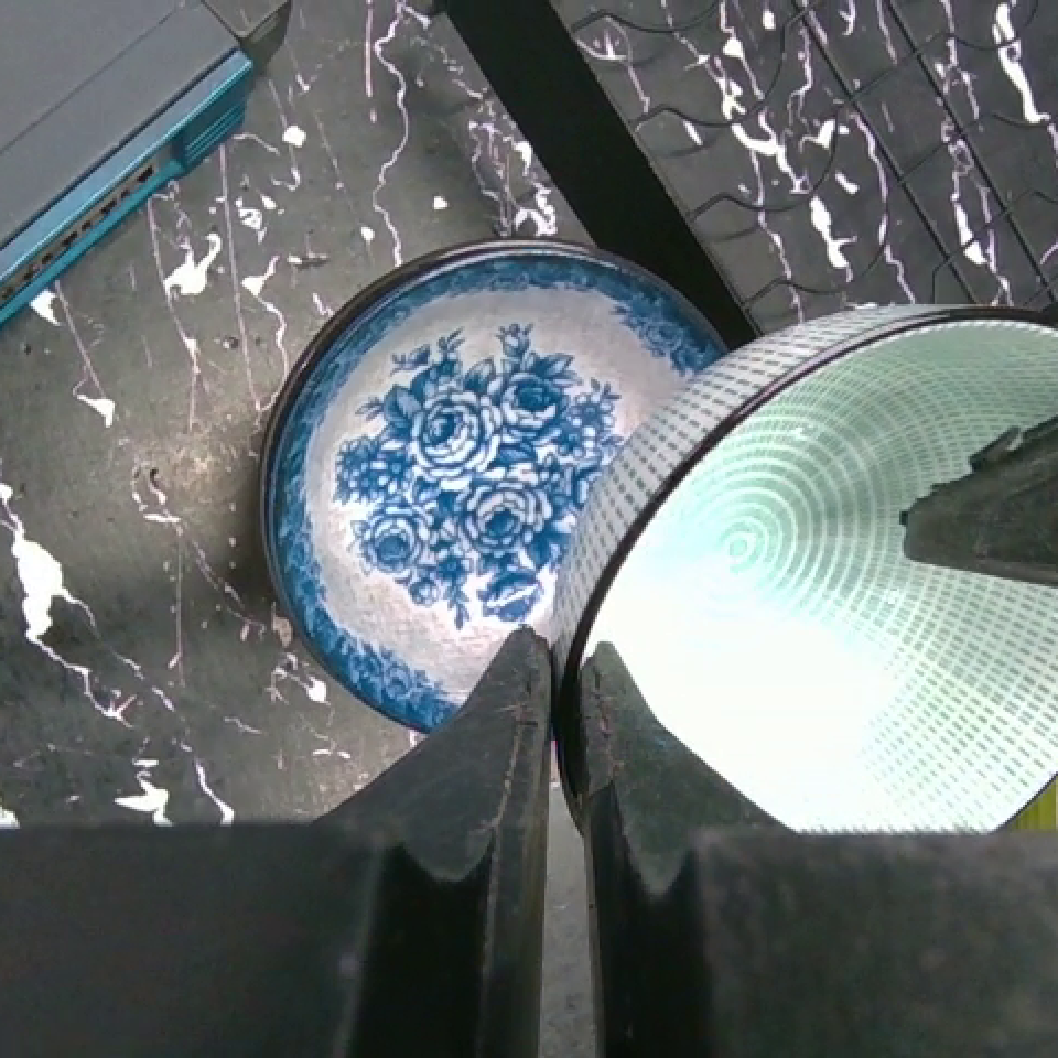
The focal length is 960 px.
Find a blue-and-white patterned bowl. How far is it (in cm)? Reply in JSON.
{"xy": [477, 380], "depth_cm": 25.4}
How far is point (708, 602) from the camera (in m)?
0.177
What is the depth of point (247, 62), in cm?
25.1
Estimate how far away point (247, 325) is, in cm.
29.0
